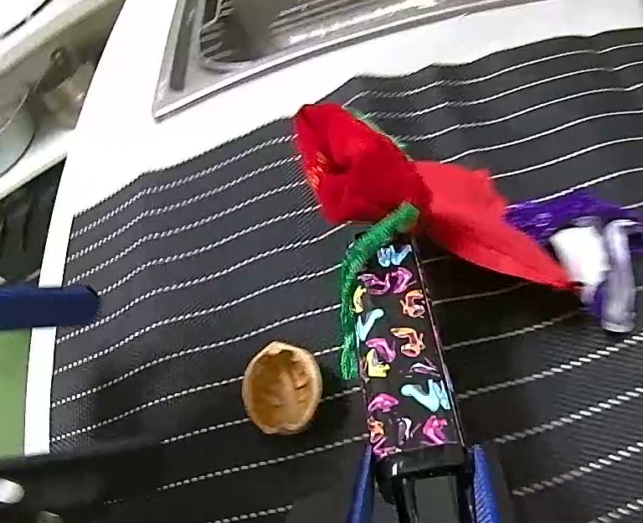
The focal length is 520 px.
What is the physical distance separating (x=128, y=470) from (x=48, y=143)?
1475mm

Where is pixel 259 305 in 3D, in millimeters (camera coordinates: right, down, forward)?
(-30, 20, 243)

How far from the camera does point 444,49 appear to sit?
0.31 meters

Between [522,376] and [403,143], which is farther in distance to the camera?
[403,143]

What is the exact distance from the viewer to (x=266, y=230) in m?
0.27

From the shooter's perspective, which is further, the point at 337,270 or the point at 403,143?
the point at 403,143

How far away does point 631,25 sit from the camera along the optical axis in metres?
0.29

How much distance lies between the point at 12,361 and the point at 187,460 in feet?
4.62

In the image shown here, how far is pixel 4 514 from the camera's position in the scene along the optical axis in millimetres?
94

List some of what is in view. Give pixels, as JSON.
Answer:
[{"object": "green tassel", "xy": [349, 335]}]

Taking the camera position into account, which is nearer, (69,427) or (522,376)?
(522,376)

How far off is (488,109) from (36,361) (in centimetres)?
30.4

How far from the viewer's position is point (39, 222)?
48.04 inches

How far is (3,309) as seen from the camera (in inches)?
7.21

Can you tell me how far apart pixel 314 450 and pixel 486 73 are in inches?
9.20

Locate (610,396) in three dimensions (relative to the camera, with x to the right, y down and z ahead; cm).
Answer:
(10.8, 5.0, 16.8)

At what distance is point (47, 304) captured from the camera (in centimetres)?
19.6

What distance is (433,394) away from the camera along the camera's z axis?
117mm
